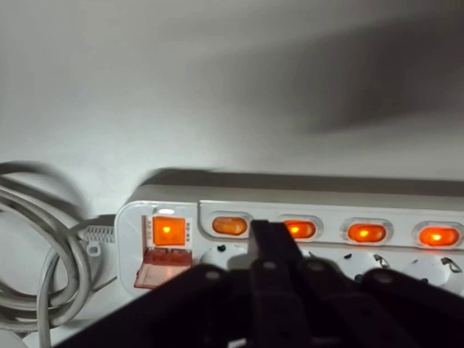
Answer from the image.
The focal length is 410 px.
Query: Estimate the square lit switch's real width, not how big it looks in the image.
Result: 22 mm
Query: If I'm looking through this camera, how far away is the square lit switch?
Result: 268 mm
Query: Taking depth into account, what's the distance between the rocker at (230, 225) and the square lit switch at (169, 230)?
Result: 40 mm
